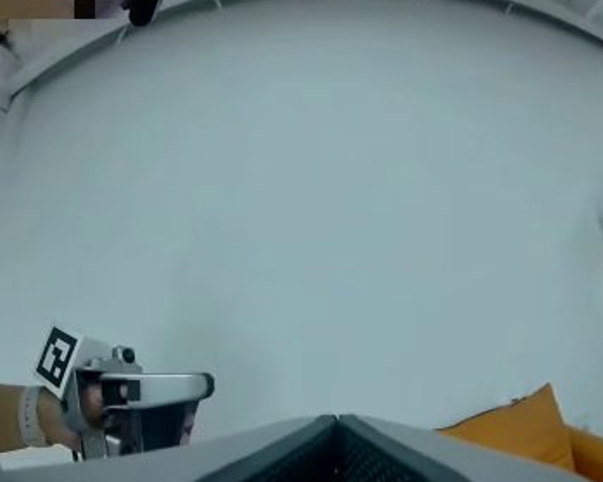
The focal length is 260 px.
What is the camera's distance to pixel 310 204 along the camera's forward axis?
0.860m

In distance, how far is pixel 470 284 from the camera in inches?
29.73

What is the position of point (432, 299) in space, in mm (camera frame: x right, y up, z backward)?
(417, -178, -749)

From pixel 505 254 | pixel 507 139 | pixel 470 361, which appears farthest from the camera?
pixel 507 139

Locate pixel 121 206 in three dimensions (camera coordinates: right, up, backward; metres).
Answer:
(-0.673, 0.149, -0.914)

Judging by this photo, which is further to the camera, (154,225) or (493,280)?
(154,225)

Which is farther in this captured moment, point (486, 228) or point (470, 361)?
point (486, 228)

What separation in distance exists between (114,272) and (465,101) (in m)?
1.538

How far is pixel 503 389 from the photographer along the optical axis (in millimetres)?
637

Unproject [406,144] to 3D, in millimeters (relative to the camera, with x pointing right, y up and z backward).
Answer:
(376, 367, -912)

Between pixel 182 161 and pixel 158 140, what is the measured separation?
0.560 feet

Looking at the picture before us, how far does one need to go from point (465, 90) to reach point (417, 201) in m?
0.657

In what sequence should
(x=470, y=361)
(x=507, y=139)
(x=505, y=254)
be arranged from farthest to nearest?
(x=507, y=139) > (x=505, y=254) > (x=470, y=361)

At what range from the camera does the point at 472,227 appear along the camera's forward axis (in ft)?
2.661

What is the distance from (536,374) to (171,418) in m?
1.108

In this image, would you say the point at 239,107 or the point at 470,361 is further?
the point at 239,107

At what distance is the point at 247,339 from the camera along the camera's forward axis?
749mm

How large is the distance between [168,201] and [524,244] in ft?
4.285

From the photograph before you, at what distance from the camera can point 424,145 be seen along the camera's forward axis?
909mm

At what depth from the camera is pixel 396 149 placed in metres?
0.907

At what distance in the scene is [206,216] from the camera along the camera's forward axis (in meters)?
0.872

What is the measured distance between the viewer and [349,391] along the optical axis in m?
0.684

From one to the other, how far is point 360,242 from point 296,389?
49.7 cm
